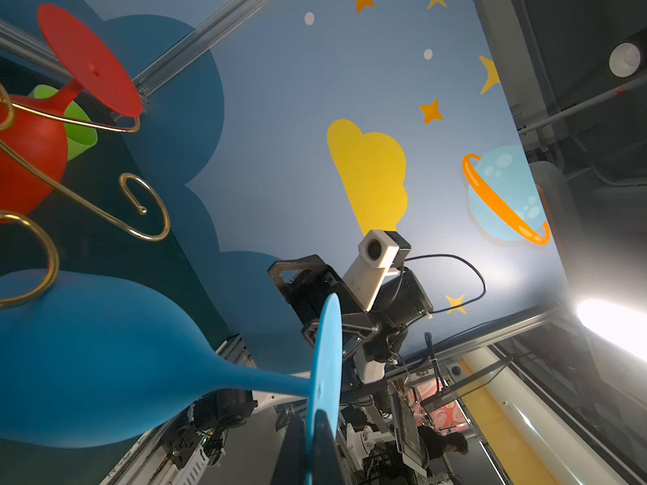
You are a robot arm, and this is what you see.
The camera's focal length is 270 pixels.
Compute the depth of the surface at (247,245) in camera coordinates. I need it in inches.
32.2 inches.

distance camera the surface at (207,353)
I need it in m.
0.119 metres.

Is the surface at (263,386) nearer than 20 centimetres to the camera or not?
Yes.

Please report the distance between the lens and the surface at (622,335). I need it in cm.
56.9 centimetres.

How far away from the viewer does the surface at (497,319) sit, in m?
0.800 metres.

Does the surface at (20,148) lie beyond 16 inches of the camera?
No.

